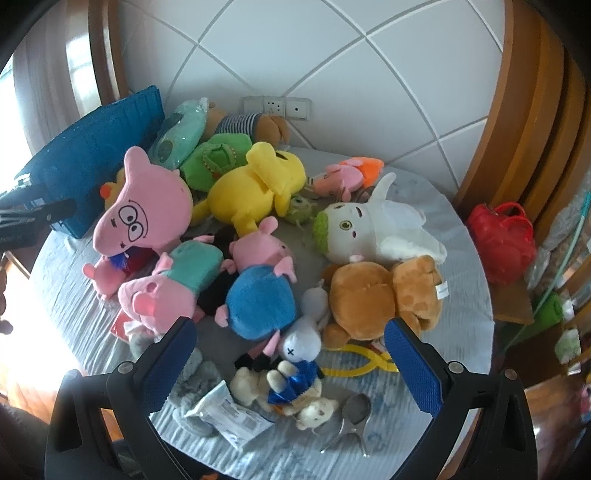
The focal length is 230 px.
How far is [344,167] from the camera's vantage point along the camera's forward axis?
0.467 m

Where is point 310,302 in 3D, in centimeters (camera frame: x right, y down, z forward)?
(2.8, 7.8, 34.4)

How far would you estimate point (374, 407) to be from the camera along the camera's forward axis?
27.1 cm

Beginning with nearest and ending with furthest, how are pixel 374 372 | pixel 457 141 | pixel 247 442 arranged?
pixel 247 442
pixel 374 372
pixel 457 141

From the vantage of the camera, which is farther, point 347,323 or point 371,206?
point 371,206

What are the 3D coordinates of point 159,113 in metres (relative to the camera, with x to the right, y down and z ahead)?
(-0.510, -0.533, 0.640)

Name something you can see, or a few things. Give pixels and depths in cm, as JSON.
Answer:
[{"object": "brown bear", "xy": [376, 295], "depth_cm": 29.1}, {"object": "spoon", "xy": [354, 410], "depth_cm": 26.0}, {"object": "small white bunny", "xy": [302, 343], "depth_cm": 28.4}, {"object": "blue-bodied pig", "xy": [259, 307], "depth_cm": 29.0}]

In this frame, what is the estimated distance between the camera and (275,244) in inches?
14.58

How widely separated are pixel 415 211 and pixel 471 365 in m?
0.342

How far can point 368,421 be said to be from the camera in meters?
0.256

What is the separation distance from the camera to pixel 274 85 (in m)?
0.633

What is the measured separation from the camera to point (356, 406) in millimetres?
263

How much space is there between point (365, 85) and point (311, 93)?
186 millimetres

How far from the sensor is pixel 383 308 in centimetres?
28.7

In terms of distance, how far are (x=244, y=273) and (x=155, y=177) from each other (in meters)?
0.224

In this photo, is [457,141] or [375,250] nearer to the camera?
[375,250]

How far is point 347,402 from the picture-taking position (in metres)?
0.266

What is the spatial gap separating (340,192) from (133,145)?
697 millimetres
